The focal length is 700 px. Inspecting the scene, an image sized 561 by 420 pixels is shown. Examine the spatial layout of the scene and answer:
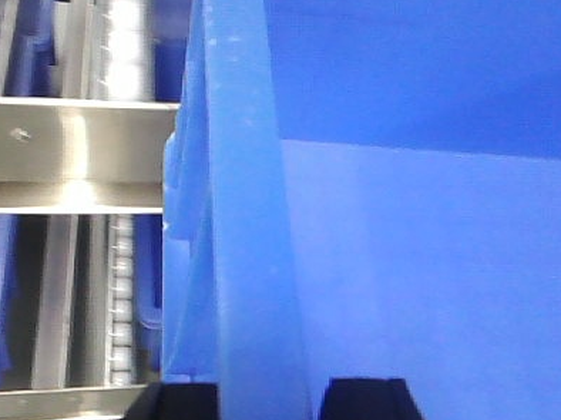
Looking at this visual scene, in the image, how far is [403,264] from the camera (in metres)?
0.341

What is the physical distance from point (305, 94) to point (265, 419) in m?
0.242

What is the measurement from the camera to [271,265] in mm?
115

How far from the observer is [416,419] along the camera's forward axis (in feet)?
0.316

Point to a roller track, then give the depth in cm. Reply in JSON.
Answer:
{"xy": [123, 40], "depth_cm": 45.7}

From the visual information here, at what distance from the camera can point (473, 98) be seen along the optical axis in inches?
12.84

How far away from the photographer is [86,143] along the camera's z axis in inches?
16.35

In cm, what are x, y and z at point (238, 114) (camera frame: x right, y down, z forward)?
(-0.8, -1.7, 12.9)

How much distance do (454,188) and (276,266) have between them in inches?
10.41

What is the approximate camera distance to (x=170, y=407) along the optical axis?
4.00 inches

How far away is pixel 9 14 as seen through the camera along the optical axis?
47.8 cm

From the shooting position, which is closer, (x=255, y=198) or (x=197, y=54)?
(x=255, y=198)

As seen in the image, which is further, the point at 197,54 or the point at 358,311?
the point at 358,311

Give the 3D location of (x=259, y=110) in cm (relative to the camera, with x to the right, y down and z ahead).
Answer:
(-0.4, -1.9, 13.2)

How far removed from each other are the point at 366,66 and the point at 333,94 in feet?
0.082

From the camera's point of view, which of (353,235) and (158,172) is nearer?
(353,235)

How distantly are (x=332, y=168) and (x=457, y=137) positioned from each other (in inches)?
2.51

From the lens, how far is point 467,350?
0.313m
